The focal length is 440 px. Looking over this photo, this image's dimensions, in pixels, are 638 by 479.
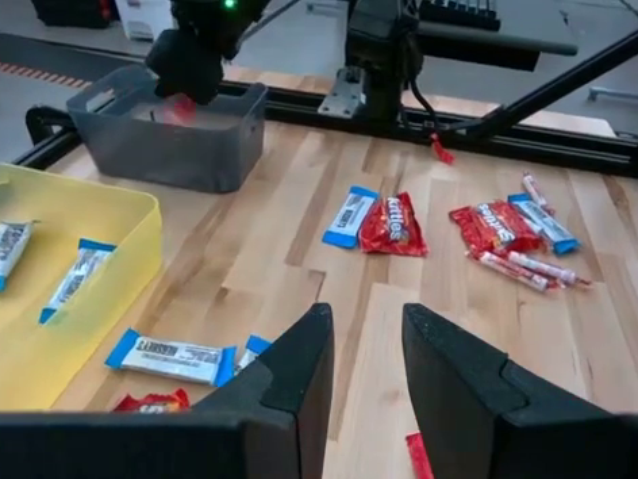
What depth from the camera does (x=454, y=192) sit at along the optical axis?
0.525 m

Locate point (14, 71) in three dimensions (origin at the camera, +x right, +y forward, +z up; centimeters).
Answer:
(-198.6, 288.5, 109.6)

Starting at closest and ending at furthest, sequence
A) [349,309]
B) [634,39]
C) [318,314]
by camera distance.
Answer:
1. [318,314]
2. [349,309]
3. [634,39]

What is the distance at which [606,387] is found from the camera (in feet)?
1.082

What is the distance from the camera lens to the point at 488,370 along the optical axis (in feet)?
0.228

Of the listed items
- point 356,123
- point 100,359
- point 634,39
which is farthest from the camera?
point 356,123

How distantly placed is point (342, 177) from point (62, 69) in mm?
3148

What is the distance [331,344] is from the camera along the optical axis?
8.8 cm

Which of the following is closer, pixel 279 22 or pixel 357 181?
pixel 357 181

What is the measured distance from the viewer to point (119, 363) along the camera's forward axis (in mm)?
321

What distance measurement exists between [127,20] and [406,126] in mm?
3544

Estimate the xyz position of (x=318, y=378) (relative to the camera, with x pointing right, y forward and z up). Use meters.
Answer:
(0.000, 0.072, -0.023)

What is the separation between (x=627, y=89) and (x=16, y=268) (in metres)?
3.692

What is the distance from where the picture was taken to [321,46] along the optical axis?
3.334 m

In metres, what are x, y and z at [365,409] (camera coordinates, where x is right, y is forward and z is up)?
(0.033, 0.310, -0.121)

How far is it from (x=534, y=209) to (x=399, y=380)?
279 mm

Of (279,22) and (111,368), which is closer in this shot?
(111,368)

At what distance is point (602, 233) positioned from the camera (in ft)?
1.566

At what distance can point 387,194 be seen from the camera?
1.694ft

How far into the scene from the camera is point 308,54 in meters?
3.194

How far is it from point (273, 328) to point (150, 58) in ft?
0.798

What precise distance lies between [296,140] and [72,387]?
40.5cm

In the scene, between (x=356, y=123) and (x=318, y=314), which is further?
(x=356, y=123)
